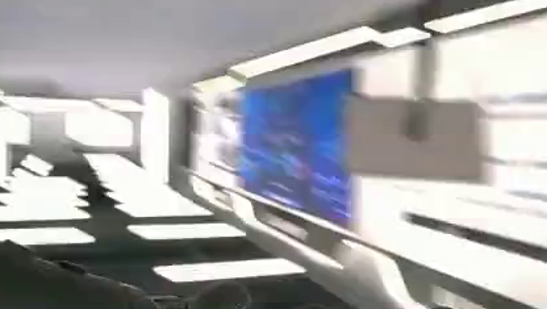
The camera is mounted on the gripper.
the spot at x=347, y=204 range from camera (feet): 18.4
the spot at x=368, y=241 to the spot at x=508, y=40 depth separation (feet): 5.4
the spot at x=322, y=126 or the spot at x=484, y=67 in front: spot at x=484, y=67
